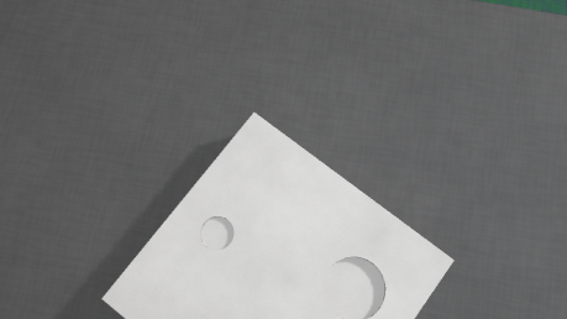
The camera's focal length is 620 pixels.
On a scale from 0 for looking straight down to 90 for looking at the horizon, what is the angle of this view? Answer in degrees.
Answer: ~13 degrees
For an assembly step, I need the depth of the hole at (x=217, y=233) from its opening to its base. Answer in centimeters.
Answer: ~0.5 centimeters
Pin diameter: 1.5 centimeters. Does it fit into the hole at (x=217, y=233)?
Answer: yes
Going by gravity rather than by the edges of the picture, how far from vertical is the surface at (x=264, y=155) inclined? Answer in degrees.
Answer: ~90 degrees
